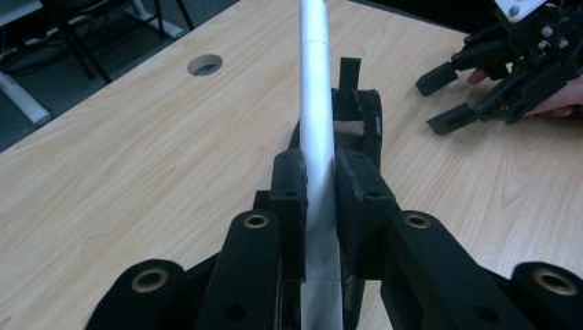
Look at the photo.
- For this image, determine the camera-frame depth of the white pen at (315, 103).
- 4.6 inches.
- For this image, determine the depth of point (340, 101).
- 11.1 inches.
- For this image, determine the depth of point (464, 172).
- 11.1 inches.
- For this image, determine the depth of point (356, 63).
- 10.2 inches.
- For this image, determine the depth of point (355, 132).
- 12.5 inches.
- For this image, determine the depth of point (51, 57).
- 59.3 inches.
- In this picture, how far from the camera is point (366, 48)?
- 15.9 inches.
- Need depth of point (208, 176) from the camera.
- 11.9 inches.
